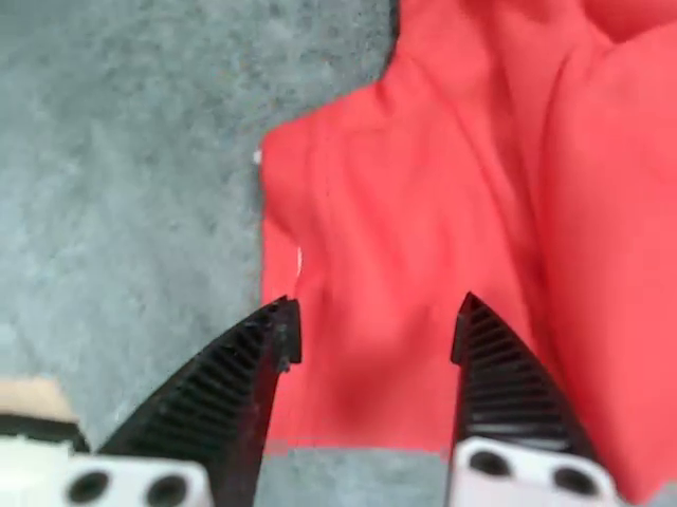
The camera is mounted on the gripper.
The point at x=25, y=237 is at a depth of 14cm.
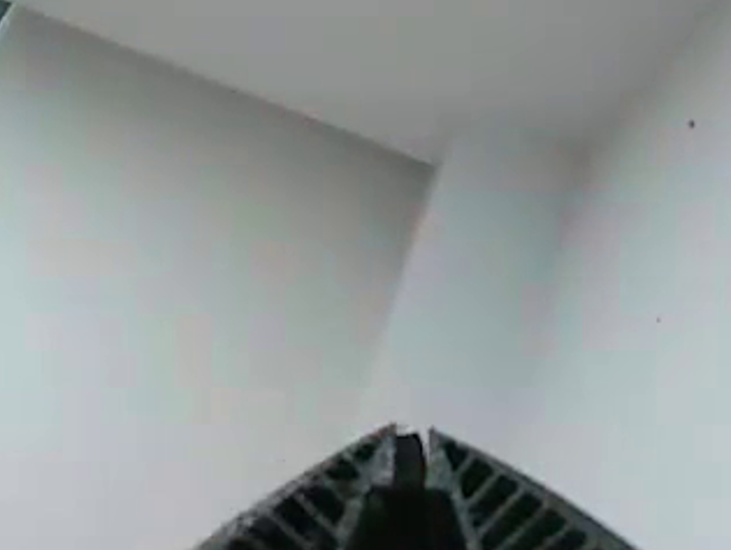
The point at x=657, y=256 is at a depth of 127cm.
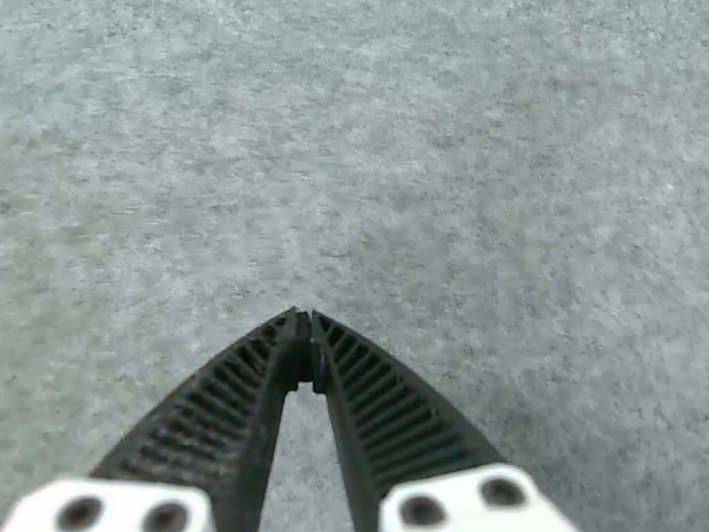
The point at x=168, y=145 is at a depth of 20cm.
